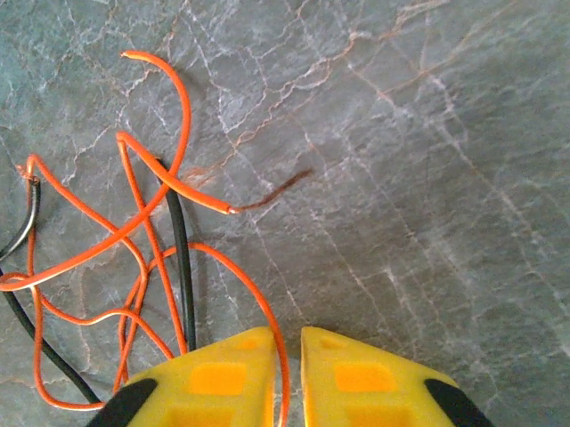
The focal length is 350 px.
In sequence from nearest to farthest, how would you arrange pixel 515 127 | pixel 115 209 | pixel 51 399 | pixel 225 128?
1. pixel 515 127
2. pixel 225 128
3. pixel 115 209
4. pixel 51 399

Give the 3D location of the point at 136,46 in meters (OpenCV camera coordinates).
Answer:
(-0.042, -0.045, 0.096)

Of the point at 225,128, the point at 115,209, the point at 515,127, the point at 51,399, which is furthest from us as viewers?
the point at 51,399

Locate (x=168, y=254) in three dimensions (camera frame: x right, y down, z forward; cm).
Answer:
(-3.7, 1.4, 10.7)

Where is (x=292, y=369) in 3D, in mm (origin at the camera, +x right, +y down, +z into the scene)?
(1, 44, 97)

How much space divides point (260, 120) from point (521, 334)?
73 mm

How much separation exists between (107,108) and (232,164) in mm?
48

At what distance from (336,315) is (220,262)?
0.04 metres

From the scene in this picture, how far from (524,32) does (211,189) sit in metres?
0.07

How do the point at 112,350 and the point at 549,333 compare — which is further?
the point at 112,350

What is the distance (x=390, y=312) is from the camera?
3.17 inches

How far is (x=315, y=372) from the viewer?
0.07m

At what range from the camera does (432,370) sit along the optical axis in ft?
0.22

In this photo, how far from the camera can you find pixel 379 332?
3.26 inches

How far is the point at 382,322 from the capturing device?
0.269 ft

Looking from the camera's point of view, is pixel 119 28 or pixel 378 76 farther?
pixel 119 28

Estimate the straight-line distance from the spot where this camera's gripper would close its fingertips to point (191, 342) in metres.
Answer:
0.03

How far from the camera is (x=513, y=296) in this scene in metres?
0.07

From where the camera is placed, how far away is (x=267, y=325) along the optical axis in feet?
0.32

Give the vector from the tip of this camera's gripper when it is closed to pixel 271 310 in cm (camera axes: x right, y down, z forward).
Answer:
(-0.5, -0.8, 0.2)

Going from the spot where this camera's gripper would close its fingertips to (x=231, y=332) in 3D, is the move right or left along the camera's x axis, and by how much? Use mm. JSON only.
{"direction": "left", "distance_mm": 17}

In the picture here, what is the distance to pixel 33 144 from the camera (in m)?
0.12

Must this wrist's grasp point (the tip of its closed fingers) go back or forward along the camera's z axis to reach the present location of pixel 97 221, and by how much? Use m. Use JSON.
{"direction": "forward", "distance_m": 0.023}

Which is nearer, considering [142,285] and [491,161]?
[491,161]

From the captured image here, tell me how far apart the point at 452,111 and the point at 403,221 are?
0.02 meters

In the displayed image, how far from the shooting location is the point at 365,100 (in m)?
0.07

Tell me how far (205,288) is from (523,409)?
0.08m
